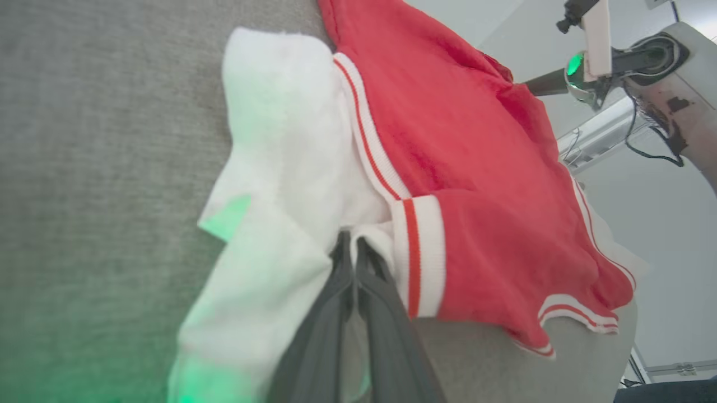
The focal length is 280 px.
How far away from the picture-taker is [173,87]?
80 millimetres

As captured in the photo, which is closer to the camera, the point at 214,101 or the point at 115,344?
the point at 115,344

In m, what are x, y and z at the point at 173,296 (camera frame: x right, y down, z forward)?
(-0.042, 0.024, 0.063)

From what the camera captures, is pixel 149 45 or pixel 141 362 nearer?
pixel 141 362

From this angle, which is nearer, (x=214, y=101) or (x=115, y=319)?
(x=115, y=319)

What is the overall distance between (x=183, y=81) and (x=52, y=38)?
0.106ft

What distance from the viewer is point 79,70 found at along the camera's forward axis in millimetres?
68

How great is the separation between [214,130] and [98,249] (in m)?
0.042

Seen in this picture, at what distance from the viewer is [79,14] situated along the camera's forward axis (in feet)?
0.242

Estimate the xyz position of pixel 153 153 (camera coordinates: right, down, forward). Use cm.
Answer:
(-5.2, -1.0, 7.0)

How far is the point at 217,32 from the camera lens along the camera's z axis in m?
0.098

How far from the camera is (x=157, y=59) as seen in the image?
0.081 meters

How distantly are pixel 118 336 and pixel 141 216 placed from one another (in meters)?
0.026

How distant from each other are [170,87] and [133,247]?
47 mm

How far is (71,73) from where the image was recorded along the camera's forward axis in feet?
0.219

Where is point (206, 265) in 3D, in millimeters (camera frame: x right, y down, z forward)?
(-38, 18, 69)

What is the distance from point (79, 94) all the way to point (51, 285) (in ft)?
0.153

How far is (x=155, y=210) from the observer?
66 mm

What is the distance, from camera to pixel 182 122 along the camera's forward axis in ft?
0.254

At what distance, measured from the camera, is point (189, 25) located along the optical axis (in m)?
0.092

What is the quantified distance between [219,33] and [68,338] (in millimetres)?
99
